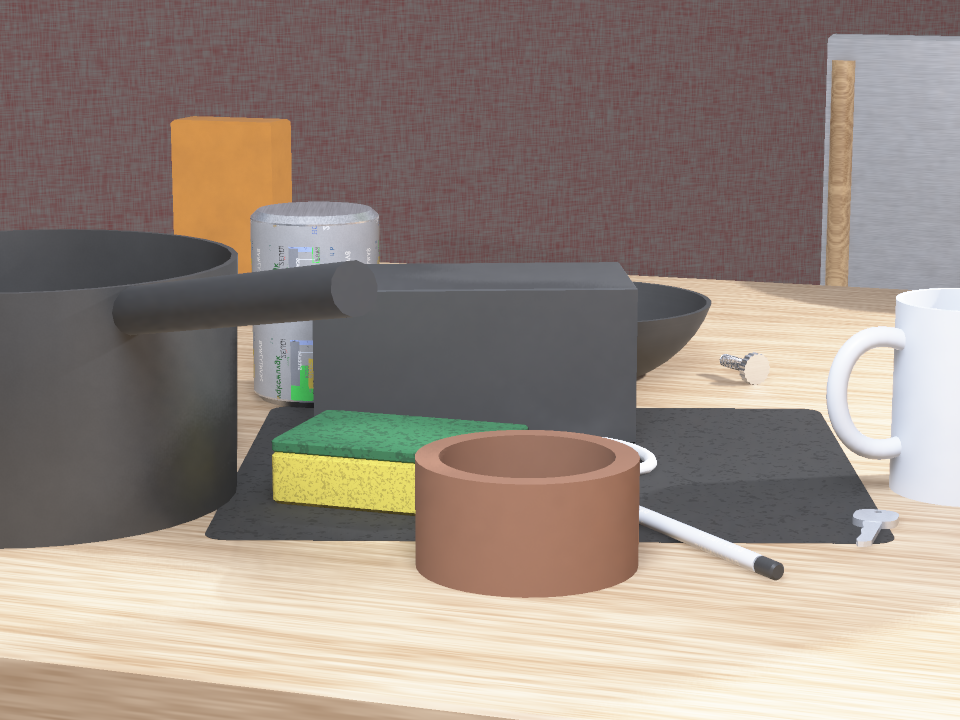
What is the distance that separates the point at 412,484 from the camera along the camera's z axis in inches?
39.42

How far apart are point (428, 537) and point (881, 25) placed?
458.0cm

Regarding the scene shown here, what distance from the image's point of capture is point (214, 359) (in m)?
1.00

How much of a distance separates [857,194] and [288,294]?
1.82m

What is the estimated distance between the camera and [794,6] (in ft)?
17.00

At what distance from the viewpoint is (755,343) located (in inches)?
55.87

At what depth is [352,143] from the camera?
15.807ft

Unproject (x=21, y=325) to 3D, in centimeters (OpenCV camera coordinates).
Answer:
(-19.8, -1.5, 93.3)

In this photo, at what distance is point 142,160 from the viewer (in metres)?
4.64

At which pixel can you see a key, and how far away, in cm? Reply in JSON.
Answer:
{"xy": [873, 524], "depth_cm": 98.1}

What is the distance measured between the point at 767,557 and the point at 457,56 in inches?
159.03

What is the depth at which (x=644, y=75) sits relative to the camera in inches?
199.32

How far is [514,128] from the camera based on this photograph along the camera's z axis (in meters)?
4.96

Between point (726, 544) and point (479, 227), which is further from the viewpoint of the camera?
point (479, 227)

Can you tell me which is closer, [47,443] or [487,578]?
[487,578]

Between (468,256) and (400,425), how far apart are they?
393.6 centimetres

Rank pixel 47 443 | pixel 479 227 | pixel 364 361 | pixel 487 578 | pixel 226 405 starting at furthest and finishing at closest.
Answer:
pixel 479 227, pixel 364 361, pixel 226 405, pixel 47 443, pixel 487 578

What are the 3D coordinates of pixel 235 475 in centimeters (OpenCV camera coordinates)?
(-11.9, 5.6, 104.5)
